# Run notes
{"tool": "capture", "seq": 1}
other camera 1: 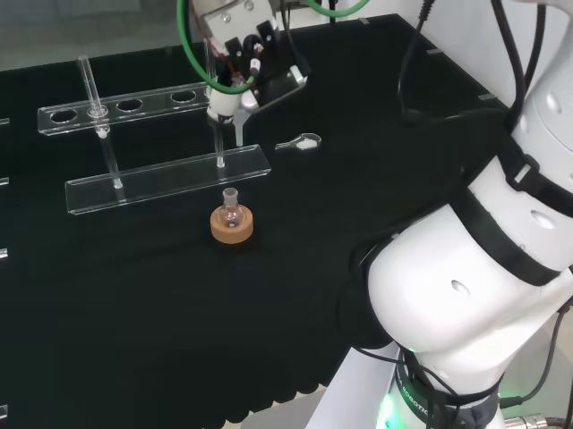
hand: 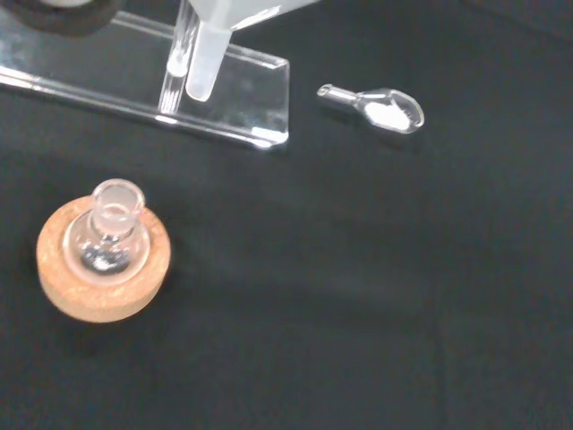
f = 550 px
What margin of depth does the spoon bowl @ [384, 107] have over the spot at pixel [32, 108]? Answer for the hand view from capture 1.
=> Approximately 11.6 cm.
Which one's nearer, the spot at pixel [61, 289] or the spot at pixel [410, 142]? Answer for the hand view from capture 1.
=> The spot at pixel [61, 289].
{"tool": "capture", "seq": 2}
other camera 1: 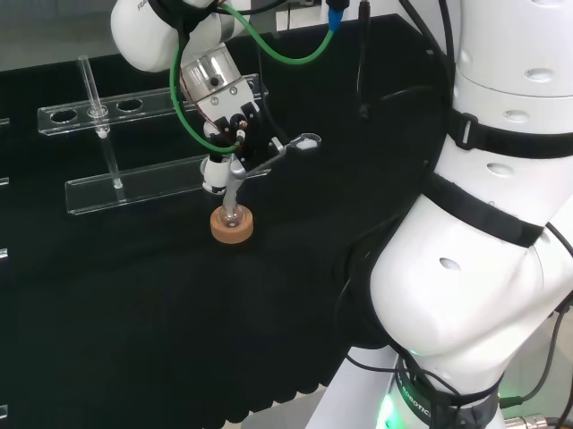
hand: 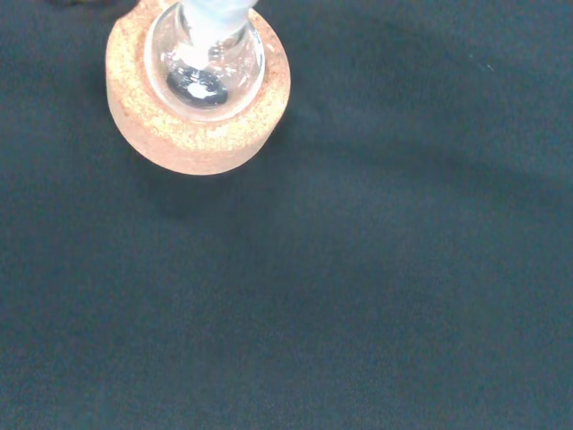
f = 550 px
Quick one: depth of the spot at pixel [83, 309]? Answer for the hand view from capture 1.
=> Approximately 33.3 cm.
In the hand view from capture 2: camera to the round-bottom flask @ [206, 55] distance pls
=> Approximately 21.6 cm.
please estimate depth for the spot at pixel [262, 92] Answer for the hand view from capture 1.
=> Approximately 48.9 cm.
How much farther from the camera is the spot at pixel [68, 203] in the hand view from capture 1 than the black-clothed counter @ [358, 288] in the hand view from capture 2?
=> 9.0 cm.
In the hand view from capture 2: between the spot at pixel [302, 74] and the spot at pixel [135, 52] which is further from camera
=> The spot at pixel [302, 74].
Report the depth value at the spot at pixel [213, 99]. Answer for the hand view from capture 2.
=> Approximately 22.9 cm.
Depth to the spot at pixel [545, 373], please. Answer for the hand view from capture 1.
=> Approximately 45.8 cm.
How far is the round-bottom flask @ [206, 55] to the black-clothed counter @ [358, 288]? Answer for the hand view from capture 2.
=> Approximately 12.6 cm.
